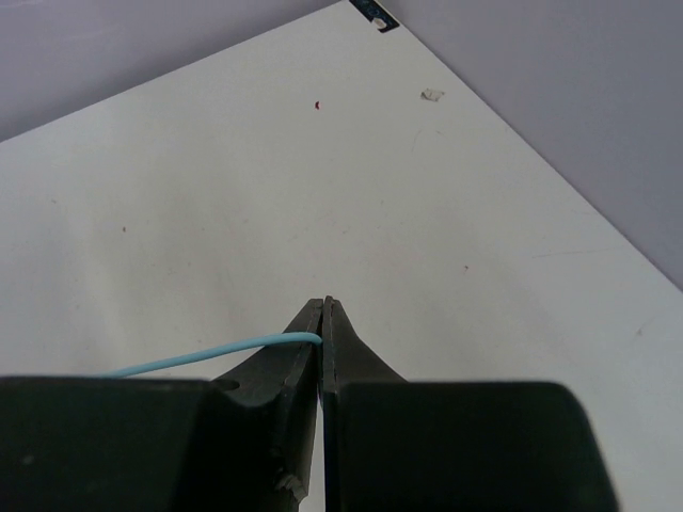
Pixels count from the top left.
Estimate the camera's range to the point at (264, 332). 17.3 inches.
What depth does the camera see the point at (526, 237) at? 18.3 inches.
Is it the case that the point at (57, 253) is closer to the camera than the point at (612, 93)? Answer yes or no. No.
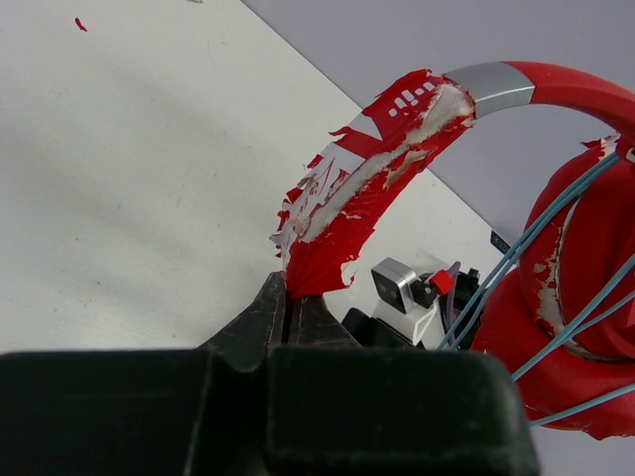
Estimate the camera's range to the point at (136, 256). 16.3 inches.
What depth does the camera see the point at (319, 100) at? 24.1 inches.
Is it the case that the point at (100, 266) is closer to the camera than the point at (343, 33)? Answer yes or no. Yes.
